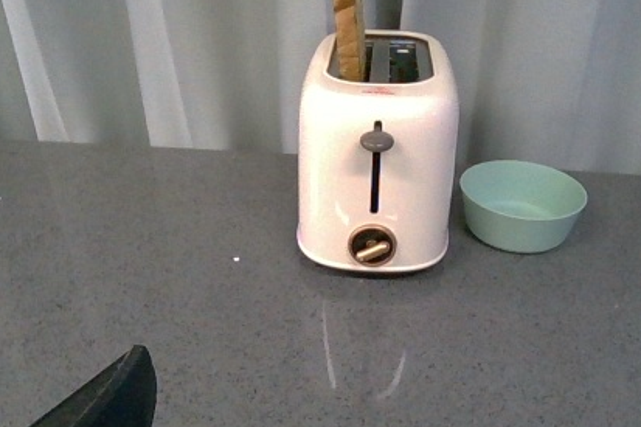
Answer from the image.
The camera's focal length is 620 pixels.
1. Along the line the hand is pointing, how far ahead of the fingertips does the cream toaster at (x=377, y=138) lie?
About 34.5cm
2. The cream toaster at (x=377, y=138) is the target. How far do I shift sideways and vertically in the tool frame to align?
Right by 1.8cm / down by 8.9cm
